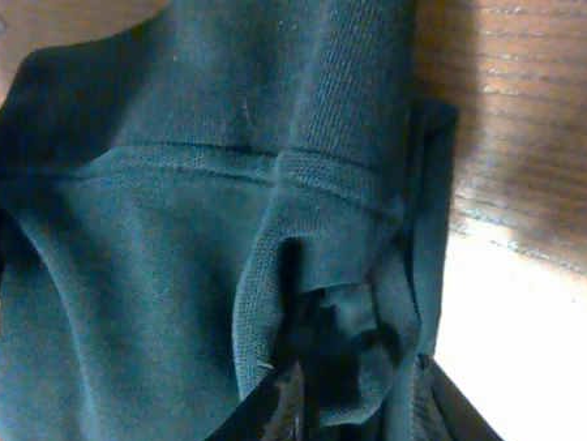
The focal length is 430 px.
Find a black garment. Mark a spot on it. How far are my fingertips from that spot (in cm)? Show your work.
Where the fingertips would meet: at (356, 388), depth ≈ 9.5 cm
Black garment: at (209, 163), depth ≈ 11.6 cm
Ahead = object depth − fingertip depth = 11.6 − 9.5 = 2.1 cm
Right of the fingertips ≈ -4.1 cm
Down from the fingertips ≈ -5.4 cm
Distance = √(ahead² + right² + down²) = √(2.1² + (-4.1)² + (-5.4)²) = 7.1 cm
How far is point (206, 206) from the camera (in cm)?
12.0
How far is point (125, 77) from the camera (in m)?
0.136
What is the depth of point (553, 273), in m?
0.120
